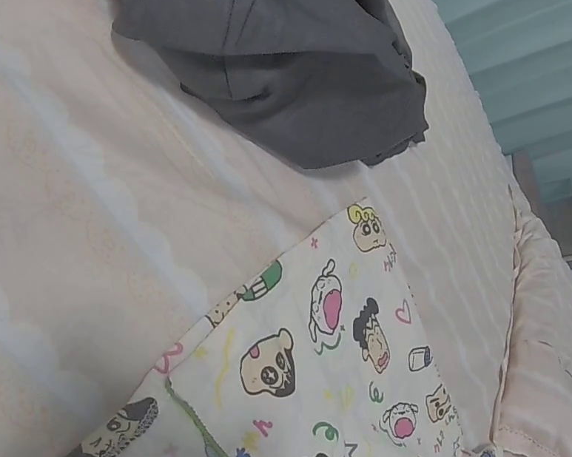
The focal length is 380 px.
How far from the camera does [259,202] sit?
9.75 inches

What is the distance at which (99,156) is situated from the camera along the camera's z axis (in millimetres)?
177

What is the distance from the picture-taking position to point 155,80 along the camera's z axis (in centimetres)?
21.5

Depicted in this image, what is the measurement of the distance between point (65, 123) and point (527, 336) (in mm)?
758

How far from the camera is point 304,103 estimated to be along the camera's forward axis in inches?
9.80

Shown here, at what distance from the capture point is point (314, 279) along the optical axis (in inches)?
10.36

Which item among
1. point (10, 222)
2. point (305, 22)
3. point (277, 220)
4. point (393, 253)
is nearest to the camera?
point (10, 222)

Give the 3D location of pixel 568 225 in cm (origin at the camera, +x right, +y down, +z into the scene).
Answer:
(108.5, -4.8, 127.6)

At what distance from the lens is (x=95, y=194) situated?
0.171 meters

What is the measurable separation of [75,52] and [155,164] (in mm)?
74

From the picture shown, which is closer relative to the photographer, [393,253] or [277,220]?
[277,220]

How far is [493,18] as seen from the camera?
3.732 feet

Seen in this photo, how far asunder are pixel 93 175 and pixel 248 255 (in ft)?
0.321

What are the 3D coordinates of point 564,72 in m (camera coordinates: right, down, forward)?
(0.956, -0.576, 1.128)

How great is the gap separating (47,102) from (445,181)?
52.4 cm

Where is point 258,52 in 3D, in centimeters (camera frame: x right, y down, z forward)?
(-1.4, -9.1, 19.2)

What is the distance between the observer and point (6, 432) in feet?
0.371

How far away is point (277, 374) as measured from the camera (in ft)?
0.706

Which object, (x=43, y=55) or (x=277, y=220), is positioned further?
(x=277, y=220)

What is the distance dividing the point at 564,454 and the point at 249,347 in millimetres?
722

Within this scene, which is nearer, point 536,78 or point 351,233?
point 351,233

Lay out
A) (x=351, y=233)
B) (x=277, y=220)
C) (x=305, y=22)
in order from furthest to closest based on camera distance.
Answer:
1. (x=351, y=233)
2. (x=277, y=220)
3. (x=305, y=22)

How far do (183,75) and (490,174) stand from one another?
835 mm
